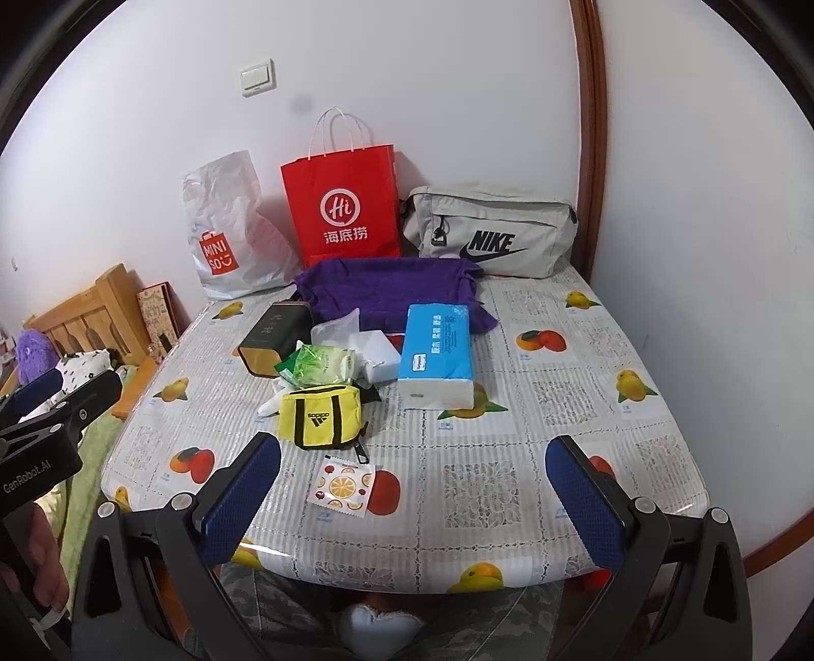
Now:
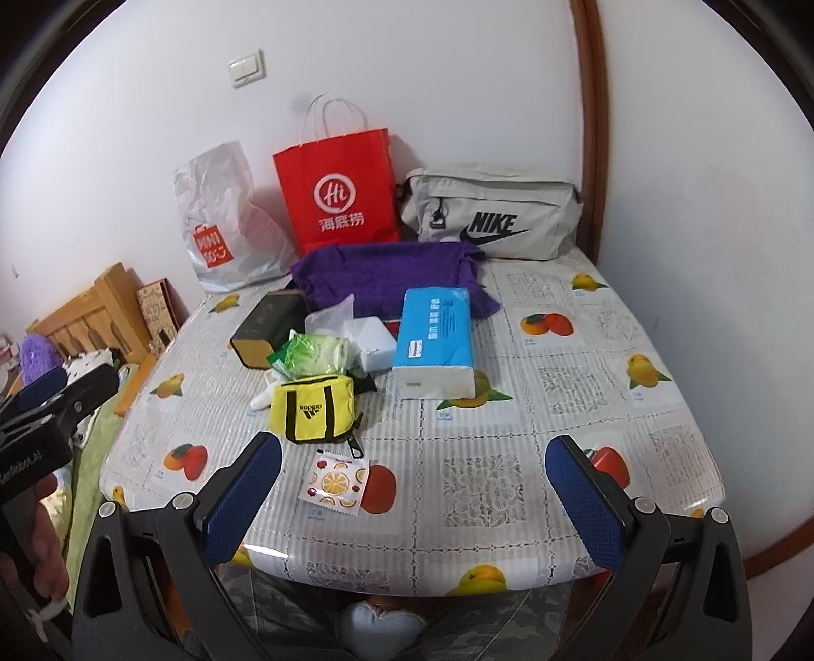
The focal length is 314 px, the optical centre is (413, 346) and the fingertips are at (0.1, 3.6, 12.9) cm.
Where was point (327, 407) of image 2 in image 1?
[334, 415]
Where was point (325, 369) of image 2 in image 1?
[333, 380]
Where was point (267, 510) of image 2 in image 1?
[276, 512]
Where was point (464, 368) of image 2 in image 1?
[464, 381]
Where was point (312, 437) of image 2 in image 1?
[320, 443]
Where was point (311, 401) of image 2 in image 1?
[319, 409]
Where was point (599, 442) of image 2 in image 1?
[589, 451]
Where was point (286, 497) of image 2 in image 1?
[294, 500]
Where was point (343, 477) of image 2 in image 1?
[350, 482]
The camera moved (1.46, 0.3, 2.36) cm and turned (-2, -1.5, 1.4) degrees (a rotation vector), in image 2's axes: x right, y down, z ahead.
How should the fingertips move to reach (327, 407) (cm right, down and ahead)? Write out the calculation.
Same point in image 1: (334, 415)
Lens distortion: small
With the camera's turn undone = (334, 415) rotated by (2, 1.5, -1.4) degrees = (345, 405)
Shift in x = 345 - 327 = 18 px
Pixels from centre = 345 - 413 = -68 px
Depth = (focal length × move right - pixels from centre × move ahead) / shift = (314 × 1.46 - (-68) × 2.36) / 18 = (458.44 - (-160.48)) / 18 = 618.92 / 18 = 34.4 cm
Right of the camera ≈ -9.8 cm
Down from the camera ≈ 6.9 cm
Offset = (right, down, depth) - fingertips = (-9.8, 6.9, 34.4) - (0.1, 3.6, 12.9) = (-9.9, 3.3, 21.5) cm
Would closing now pinch that exact spot? no
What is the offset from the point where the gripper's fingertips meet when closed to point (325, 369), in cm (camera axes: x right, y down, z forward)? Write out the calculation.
Same point in image 1: (333, 380)
Lens distortion: small
With the camera's turn undone = (333, 380) rotated by (2, 1.5, -1.4) degrees = (343, 371)
Shift in x = 343 - 325 = 18 px
Pixels from centre = 343 - 413 = -70 px
Depth = (focal length × move right - pixels from centre × move ahead) / shift = (314 × 1.46 - (-70) × 2.36) / 18 = (458.44 - (-165.2)) / 18 = 623.64 / 18 = 34.6 cm
Right of the camera ≈ -10.0 cm
Down from the camera ≈ 2.7 cm
Offset = (right, down, depth) - fingertips = (-10.0, 2.7, 34.6) - (0.1, 3.6, 12.9) = (-10.1, -0.9, 21.7) cm
Would closing now pinch that exact spot? no
